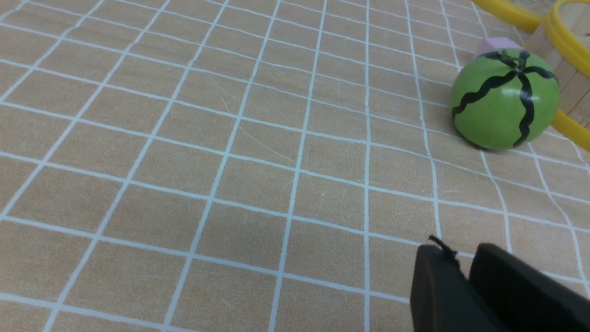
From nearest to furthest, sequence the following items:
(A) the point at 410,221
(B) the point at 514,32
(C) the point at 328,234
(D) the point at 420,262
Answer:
(D) the point at 420,262
(C) the point at 328,234
(A) the point at 410,221
(B) the point at 514,32

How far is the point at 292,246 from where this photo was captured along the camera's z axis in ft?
0.764

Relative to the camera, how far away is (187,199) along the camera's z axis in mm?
238

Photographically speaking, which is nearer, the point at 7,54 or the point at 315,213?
the point at 315,213

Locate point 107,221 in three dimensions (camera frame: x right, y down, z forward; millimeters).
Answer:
(-99, 26, 218)

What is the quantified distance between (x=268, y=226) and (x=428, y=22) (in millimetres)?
359

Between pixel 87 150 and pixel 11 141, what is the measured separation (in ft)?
0.133

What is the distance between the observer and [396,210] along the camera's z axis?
26.9 cm

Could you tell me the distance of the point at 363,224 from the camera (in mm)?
255

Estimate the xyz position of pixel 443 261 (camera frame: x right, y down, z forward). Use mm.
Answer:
(36, 22, 103)

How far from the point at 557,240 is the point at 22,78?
372 mm

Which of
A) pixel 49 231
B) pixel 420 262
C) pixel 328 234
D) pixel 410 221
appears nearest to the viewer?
pixel 420 262

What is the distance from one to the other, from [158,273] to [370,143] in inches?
6.94

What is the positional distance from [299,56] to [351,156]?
0.408ft

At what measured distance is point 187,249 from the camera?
0.713 feet

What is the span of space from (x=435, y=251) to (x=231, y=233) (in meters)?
0.142

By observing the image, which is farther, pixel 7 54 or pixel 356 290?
pixel 7 54

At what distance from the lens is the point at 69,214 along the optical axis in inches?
8.49

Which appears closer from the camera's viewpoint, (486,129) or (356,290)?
(356,290)

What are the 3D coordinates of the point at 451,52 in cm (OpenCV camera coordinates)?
(16.4, -12.6, 44.4)

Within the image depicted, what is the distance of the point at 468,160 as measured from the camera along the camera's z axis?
322mm

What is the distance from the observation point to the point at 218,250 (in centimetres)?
22.1

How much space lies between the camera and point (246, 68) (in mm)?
340
